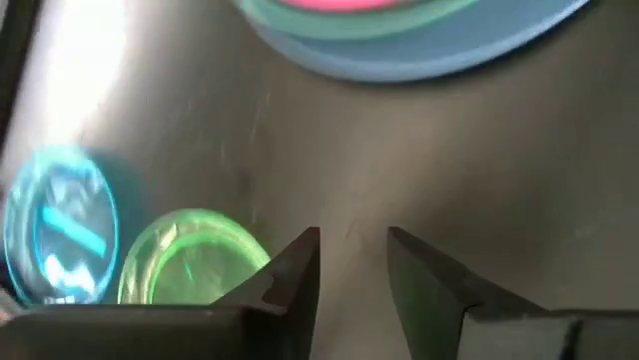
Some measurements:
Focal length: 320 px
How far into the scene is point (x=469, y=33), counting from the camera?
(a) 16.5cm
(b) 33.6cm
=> (a) 16.5cm
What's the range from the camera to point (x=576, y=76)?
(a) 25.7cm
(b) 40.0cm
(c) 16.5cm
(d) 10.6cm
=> (c) 16.5cm
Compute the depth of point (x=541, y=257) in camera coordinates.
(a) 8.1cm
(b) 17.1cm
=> (b) 17.1cm
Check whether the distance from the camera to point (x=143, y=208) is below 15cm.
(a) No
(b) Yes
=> (a) No
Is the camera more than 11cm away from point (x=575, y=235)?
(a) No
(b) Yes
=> (b) Yes
